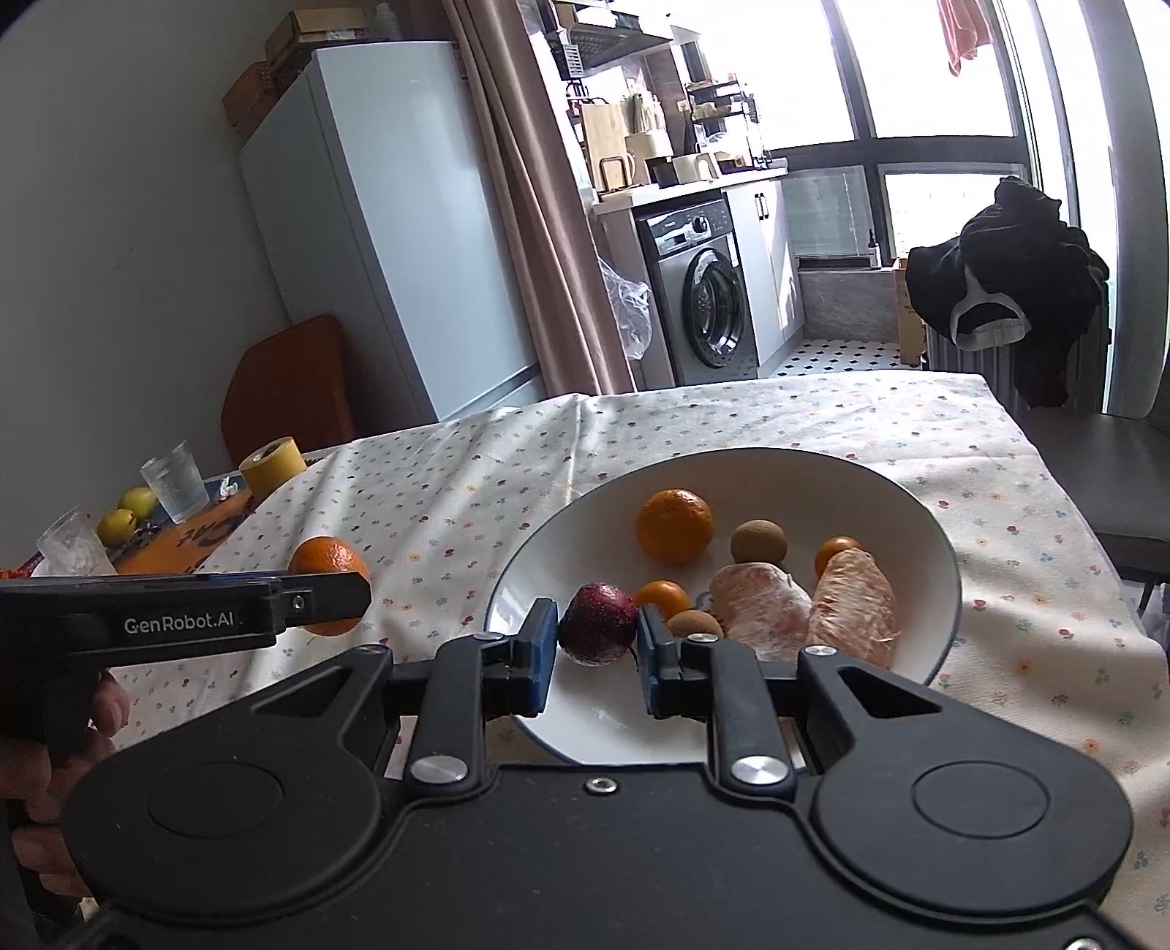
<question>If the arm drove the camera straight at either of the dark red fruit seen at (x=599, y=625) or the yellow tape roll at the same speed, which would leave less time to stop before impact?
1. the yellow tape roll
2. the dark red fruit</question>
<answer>2. the dark red fruit</answer>
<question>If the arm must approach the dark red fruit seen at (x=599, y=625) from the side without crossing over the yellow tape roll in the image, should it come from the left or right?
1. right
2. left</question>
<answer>1. right</answer>
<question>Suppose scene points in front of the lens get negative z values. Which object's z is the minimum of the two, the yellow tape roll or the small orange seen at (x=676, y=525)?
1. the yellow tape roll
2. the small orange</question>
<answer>1. the yellow tape roll</answer>
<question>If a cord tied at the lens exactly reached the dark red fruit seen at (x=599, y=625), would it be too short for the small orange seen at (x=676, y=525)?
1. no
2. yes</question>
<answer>2. yes</answer>
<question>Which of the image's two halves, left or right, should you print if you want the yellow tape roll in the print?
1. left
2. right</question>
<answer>1. left</answer>
